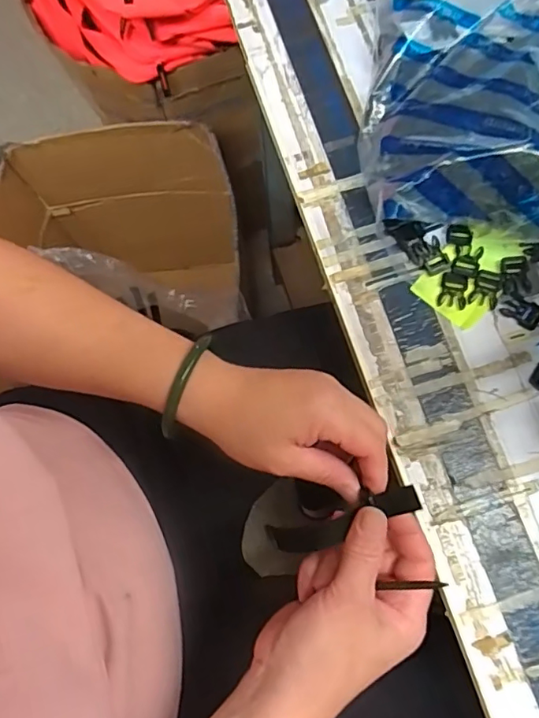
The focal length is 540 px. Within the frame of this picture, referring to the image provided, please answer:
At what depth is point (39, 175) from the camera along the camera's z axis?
0.971 meters

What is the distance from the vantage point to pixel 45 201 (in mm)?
1038

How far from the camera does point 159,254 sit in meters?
1.289

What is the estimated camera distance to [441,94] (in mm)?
446

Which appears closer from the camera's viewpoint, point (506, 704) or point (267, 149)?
point (506, 704)

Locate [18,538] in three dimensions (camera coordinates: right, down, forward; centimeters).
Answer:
(-11.7, 8.3, 24.4)

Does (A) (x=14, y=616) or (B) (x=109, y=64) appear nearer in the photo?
(A) (x=14, y=616)

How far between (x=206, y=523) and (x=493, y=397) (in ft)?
0.879

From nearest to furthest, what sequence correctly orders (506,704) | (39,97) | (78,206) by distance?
(506,704)
(78,206)
(39,97)

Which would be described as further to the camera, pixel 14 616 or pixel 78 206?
pixel 78 206

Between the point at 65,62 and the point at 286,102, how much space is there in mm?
594

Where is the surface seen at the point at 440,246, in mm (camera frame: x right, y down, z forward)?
(148, -96, 470)

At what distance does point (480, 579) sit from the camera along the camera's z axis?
391mm

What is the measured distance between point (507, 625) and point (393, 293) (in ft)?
0.878

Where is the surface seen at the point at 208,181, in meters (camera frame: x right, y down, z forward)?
(-0.116, -0.335, 1.027)

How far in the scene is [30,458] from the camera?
271 millimetres

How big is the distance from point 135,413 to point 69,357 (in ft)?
0.627

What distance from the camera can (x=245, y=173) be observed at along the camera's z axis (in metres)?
1.156

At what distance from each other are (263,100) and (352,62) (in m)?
0.093

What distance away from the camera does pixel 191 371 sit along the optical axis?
329 millimetres

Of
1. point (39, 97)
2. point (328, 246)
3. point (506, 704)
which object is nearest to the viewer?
point (506, 704)

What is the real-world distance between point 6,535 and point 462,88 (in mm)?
449

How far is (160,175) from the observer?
1.006 meters
